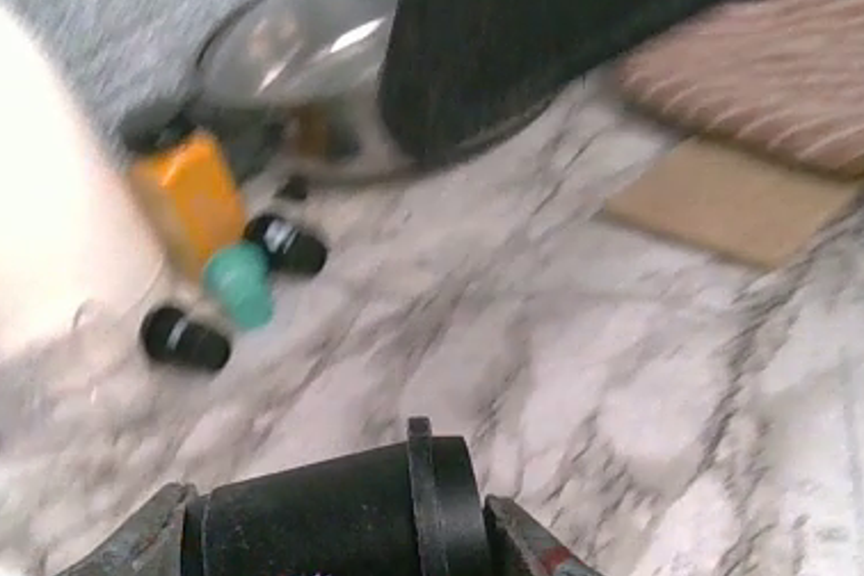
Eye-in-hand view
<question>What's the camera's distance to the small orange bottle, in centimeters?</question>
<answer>~48.6 centimeters</answer>
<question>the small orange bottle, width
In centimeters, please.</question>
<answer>~5.4 centimeters</answer>
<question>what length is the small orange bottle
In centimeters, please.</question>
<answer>~8.8 centimeters</answer>
